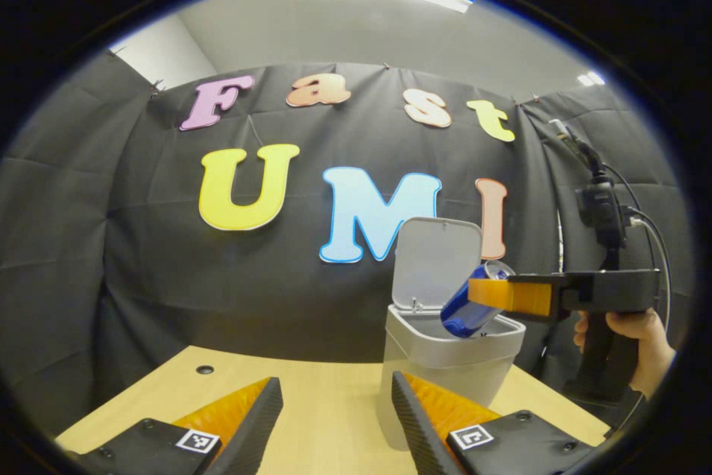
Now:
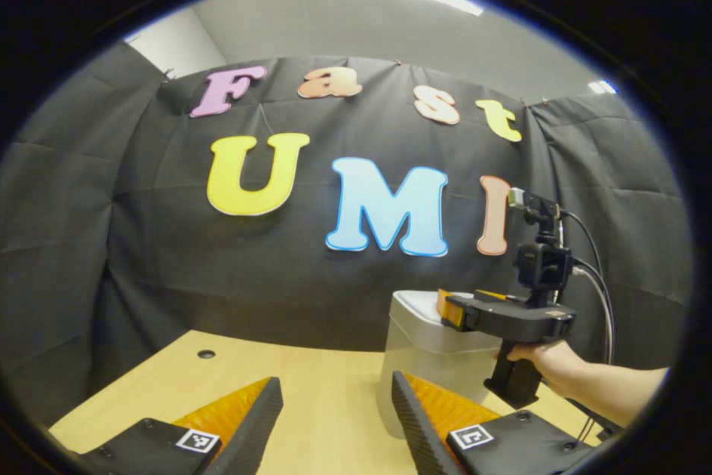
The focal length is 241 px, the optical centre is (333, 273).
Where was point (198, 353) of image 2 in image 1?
[197, 369]
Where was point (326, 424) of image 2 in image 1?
[326, 438]
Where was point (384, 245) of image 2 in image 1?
[379, 255]
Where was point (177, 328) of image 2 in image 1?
[176, 344]
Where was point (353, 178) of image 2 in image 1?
[345, 188]
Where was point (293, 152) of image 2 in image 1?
[283, 163]
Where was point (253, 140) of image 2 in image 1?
[242, 153]
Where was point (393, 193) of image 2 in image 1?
[386, 202]
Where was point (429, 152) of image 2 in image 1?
[421, 157]
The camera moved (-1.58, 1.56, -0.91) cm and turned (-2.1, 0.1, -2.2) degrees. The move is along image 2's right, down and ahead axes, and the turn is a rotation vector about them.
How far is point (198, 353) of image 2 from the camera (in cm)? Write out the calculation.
Match in image 1: (197, 369)
Lens distortion: too large to triangulate
Depth by eye ≈ 66.3 cm
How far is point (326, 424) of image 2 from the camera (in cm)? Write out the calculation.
Match in image 1: (326, 438)
Lens distortion: too large to triangulate
Depth by eye ≈ 43.5 cm
